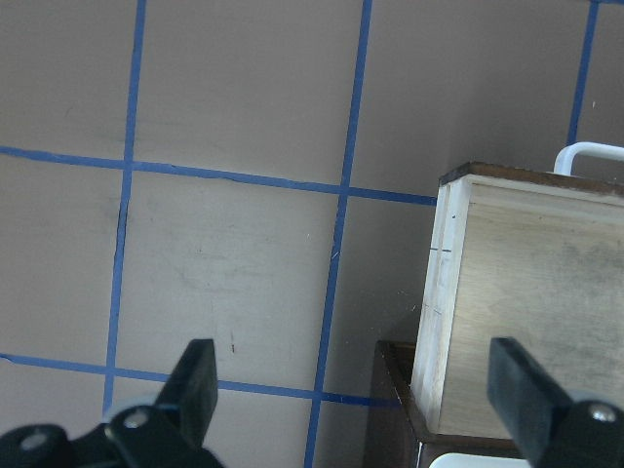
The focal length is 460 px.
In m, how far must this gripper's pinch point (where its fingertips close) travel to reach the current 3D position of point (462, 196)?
0.216

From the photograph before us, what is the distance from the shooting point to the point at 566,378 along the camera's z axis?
38.8 cm

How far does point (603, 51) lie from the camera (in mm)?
489

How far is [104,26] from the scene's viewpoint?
489 millimetres

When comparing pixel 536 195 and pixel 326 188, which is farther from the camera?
pixel 326 188

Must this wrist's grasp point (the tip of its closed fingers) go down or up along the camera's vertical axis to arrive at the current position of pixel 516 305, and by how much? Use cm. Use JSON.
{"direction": "down", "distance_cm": 2.4}

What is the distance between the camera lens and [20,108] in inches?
19.53

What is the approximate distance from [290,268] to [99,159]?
24.1 cm

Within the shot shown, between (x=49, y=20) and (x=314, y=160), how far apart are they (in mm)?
322

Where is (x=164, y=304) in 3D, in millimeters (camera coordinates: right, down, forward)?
(-176, 81, 515)

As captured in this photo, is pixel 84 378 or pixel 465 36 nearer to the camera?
pixel 465 36

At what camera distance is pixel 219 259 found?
20.10 inches

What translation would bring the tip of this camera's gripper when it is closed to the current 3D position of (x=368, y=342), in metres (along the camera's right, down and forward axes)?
(0.043, 0.086, 0.359)

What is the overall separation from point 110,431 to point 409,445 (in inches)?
11.10

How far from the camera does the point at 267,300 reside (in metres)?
0.514

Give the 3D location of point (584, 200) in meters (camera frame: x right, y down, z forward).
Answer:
(0.212, -0.026, 0.365)

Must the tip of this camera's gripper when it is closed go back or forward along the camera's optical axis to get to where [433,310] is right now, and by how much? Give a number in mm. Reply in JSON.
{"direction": "forward", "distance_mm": 207}

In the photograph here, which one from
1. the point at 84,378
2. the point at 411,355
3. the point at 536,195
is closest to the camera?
the point at 536,195

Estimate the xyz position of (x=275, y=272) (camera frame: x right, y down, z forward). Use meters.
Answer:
(-0.050, 0.045, 0.512)

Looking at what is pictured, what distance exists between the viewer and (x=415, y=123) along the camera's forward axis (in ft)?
1.631

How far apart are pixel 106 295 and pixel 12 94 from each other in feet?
0.797

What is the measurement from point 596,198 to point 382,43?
0.888 ft

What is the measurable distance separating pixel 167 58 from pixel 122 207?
0.554ft

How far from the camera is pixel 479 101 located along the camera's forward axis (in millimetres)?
495

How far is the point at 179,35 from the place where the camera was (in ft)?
1.606

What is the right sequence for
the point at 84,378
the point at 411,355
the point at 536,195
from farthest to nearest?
1. the point at 84,378
2. the point at 411,355
3. the point at 536,195

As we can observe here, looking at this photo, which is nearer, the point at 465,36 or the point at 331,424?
the point at 465,36
